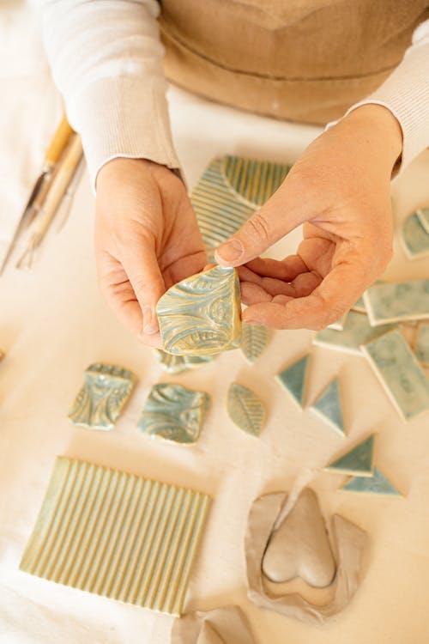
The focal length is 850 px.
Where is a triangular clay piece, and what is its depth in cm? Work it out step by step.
Pixel: (300, 546)
Edges: (297, 576), (308, 488)
Apparent size = sqrt((308 - 297)^2 + (576 - 488)^2) = 89 px
True size: about 6.7 cm
Distance = focal length * true size / apparent size = 850 * 6.7 / 89 = 64.0 cm
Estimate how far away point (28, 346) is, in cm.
72.7
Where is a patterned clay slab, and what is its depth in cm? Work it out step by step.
Pixel: (117, 536)
Edges: (39, 517), (195, 553)
Apparent size = sqrt((195 - 39)^2 + (553 - 517)^2) = 160 px
True size: about 12.3 cm
Distance = focal length * true size / apparent size = 850 * 12.3 / 160 = 65.3 cm
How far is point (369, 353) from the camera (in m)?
0.700
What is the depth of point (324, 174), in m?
0.557
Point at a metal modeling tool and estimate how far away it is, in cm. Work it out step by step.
Pixel: (52, 199)
Edges: (20, 268), (80, 137)
Apparent size = sqrt((80 - 20)^2 + (268 - 137)^2) = 144 px
True size: about 13.2 cm
Distance = focal length * true size / apparent size = 850 * 13.2 / 144 = 77.9 cm
